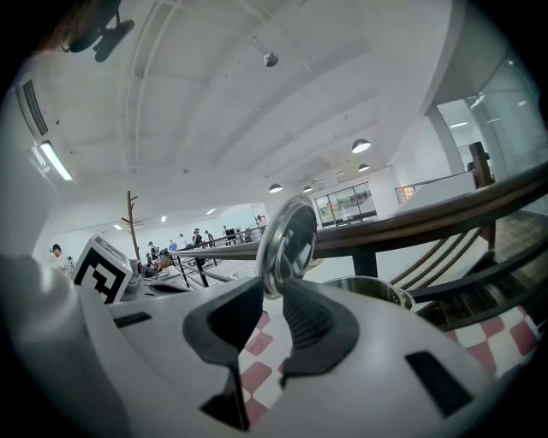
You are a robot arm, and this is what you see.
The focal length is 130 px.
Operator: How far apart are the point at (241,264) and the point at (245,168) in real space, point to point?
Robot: Approx. 3.57 meters
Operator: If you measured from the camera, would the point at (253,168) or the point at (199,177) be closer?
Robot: The point at (199,177)
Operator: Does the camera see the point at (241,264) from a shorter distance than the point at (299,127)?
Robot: No
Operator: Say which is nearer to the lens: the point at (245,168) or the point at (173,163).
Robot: The point at (173,163)
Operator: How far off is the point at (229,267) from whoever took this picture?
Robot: Approx. 4.13 meters
